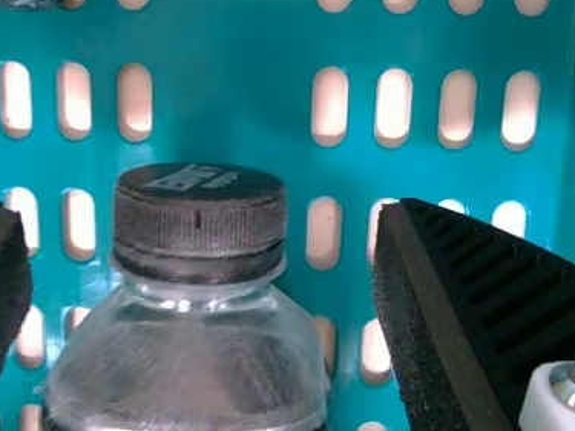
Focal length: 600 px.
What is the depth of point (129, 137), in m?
0.174
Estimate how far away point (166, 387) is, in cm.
12.0
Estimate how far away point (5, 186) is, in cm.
17.9
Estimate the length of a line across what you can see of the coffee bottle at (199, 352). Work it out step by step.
Real span ≈ 5.9 cm
Endpoints: (62, 352), (321, 352)
Span in the image = 321 − 62 = 259 px
